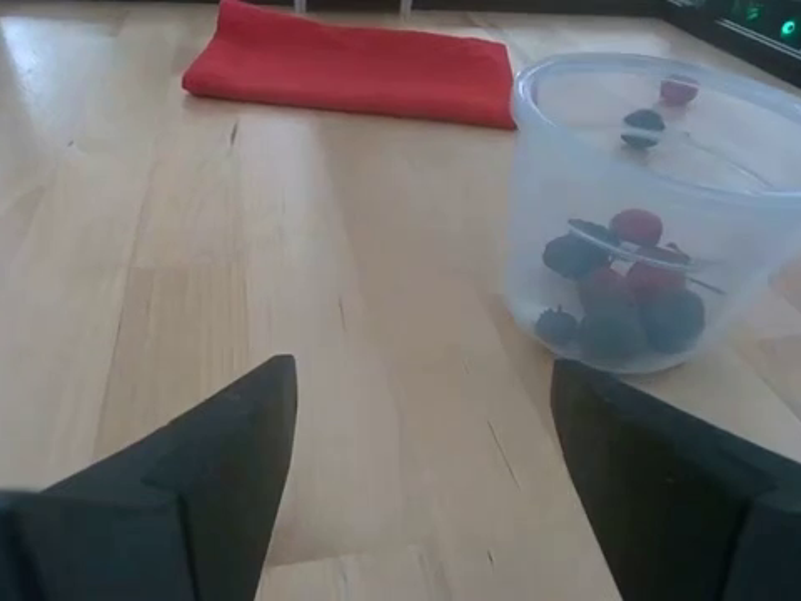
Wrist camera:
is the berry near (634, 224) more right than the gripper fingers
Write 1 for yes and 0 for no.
1
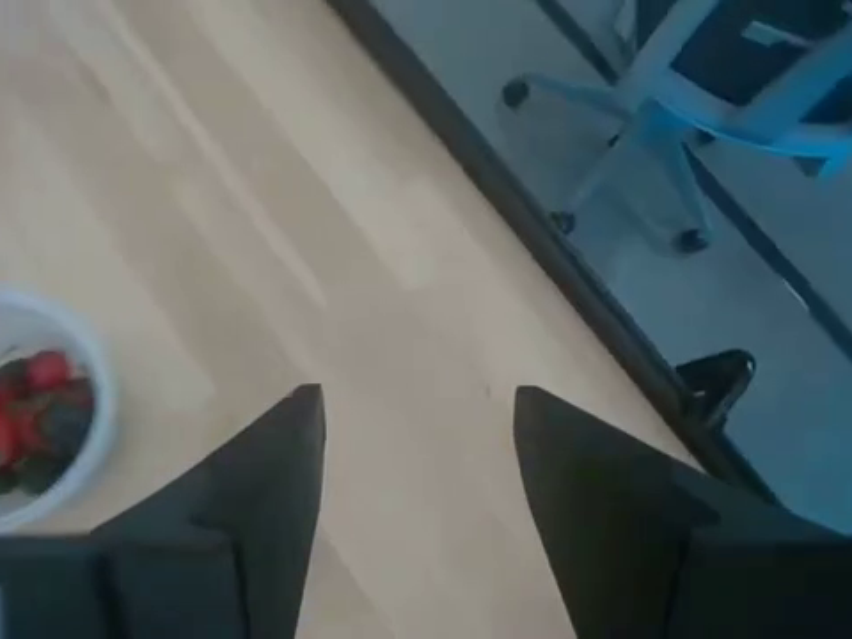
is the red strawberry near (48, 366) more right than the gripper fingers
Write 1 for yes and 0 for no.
0
